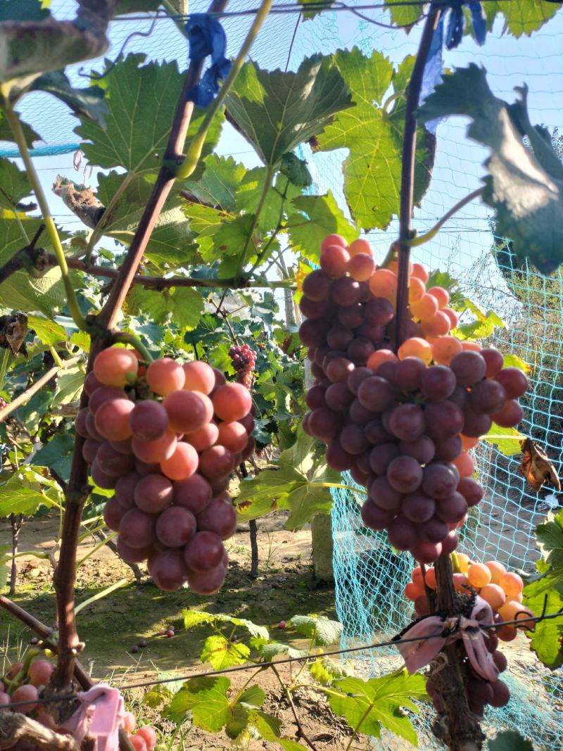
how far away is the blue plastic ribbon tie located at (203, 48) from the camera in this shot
52.7cm from the camera.

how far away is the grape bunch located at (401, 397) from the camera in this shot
53.3cm from the camera.

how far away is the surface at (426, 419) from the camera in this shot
51.9cm from the camera.

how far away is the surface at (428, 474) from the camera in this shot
51.9cm from the camera.

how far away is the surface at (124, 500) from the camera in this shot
49.7cm from the camera.

